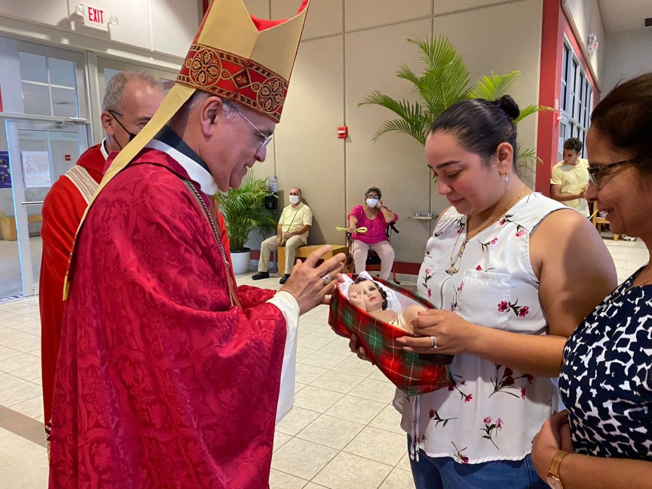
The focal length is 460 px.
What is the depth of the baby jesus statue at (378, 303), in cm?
135.0
